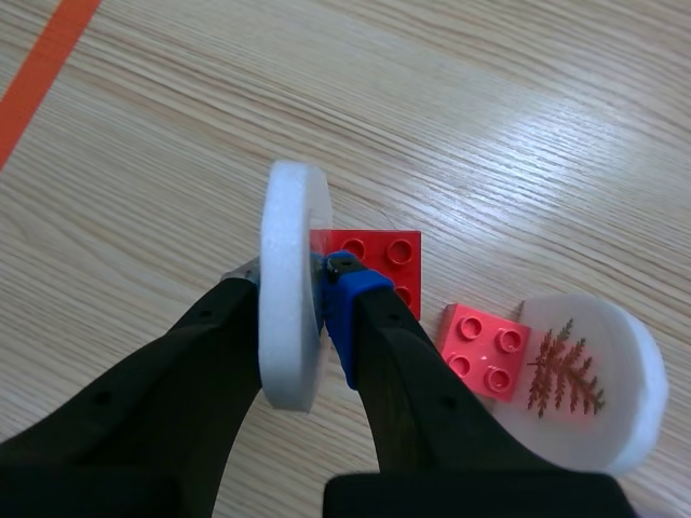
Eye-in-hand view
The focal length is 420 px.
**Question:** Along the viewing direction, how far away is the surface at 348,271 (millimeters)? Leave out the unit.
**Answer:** 112

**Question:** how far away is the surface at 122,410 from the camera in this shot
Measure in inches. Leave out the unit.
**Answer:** 2.4

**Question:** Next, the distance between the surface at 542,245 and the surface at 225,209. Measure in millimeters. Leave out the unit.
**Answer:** 156

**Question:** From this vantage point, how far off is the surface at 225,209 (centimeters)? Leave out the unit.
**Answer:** 20.8

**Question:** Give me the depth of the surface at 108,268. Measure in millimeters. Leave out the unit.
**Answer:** 205

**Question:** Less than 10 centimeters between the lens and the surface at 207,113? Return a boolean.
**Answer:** false

